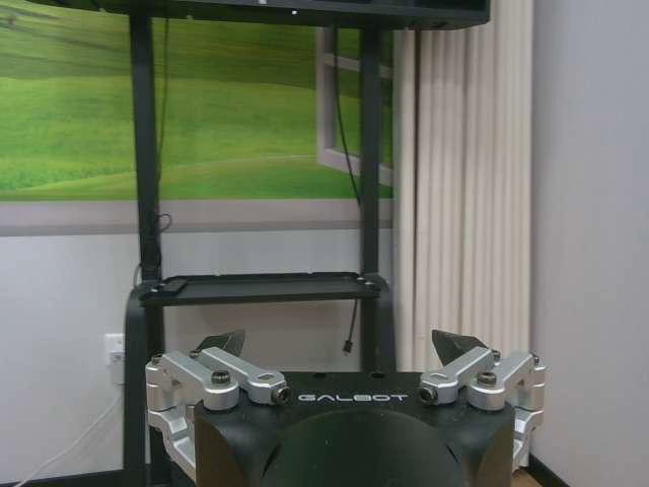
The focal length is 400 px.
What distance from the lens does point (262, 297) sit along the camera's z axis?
787mm

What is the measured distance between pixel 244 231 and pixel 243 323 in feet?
0.817

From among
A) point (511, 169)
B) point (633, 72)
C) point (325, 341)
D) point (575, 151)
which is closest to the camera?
point (633, 72)

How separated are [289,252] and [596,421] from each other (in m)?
0.846

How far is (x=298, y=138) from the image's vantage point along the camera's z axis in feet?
3.503

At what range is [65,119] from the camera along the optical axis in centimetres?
96.0

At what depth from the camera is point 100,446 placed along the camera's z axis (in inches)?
41.32

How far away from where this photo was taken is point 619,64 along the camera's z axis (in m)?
0.837

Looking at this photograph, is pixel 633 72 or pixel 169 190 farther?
pixel 169 190

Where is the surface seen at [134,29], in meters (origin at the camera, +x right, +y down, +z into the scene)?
(-0.404, -0.474, 0.858)

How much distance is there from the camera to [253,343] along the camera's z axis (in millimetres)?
1096

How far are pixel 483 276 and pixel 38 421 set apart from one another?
1.214m

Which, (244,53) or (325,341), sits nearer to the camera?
(244,53)

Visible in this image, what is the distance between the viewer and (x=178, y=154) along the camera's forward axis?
3.336 feet

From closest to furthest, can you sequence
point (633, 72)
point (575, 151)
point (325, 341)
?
point (633, 72)
point (575, 151)
point (325, 341)

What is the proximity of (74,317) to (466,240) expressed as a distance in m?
1.026

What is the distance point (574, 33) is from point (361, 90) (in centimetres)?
52.2

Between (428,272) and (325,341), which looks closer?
(428,272)

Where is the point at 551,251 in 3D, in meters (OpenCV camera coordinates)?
(0.603, 0.010, 1.025)

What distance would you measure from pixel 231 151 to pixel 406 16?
52.0 cm

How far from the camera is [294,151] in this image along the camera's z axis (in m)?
1.069

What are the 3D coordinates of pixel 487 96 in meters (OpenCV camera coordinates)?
(0.427, -0.383, 1.003)

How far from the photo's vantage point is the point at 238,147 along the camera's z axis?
3.419 feet
